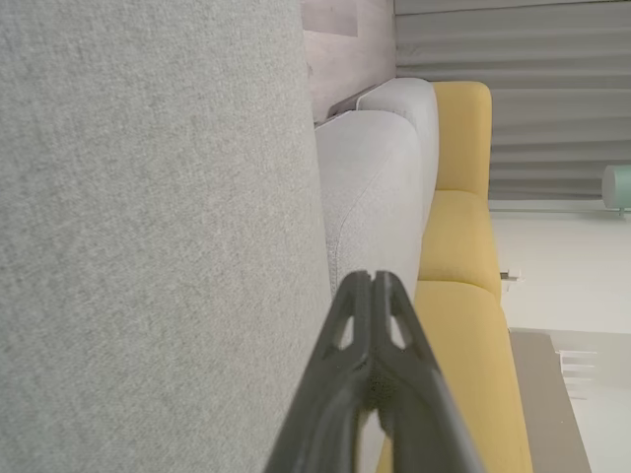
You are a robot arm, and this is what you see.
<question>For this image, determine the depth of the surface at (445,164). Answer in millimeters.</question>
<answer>2790 mm</answer>
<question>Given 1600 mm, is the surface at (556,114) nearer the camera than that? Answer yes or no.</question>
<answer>no</answer>
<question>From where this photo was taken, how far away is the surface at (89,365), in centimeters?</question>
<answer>14.9 cm</answer>
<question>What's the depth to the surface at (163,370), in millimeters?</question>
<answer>181 mm</answer>
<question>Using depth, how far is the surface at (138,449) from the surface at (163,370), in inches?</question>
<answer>1.1 in</answer>
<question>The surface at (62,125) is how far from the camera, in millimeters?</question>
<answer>139 mm</answer>
